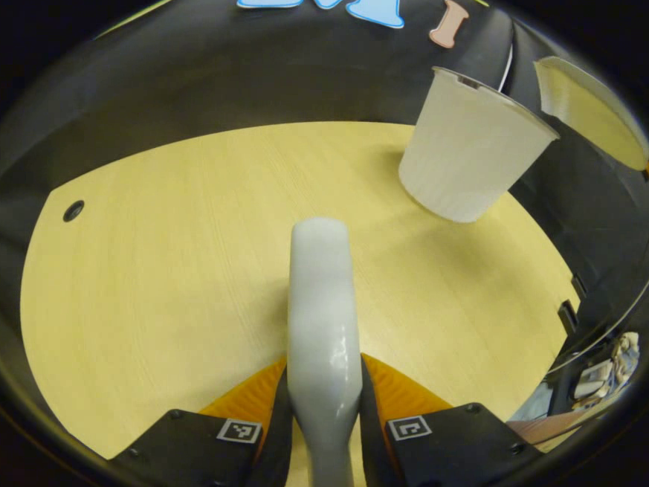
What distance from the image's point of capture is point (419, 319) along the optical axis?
22.3 centimetres

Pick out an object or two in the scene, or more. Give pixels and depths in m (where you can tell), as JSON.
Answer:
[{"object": "bin", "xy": [470, 160]}, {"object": "light wooden table", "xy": [166, 264], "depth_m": 0.204}, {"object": "pale broom handle", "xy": [322, 308], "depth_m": 0.116}]

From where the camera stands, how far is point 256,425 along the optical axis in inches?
2.44

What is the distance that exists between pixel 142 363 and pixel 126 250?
14.3 cm

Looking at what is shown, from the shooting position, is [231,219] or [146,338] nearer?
[146,338]

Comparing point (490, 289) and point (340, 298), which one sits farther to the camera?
point (490, 289)

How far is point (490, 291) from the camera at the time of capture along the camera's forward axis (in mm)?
262

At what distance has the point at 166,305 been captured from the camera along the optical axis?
18.2 cm

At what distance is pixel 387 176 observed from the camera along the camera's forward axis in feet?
1.20

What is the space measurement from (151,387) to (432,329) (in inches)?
11.36

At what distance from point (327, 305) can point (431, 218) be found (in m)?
0.27

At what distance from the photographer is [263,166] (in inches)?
12.73

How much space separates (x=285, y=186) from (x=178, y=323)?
8.97 inches

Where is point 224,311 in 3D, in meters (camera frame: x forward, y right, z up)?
(0.195, -0.092, -0.070)

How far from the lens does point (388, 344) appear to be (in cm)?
20.3

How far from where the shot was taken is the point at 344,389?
0.10 metres

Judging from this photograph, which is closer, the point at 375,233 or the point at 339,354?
the point at 339,354

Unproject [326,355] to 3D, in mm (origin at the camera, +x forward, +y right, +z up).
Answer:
(104, 1, -61)
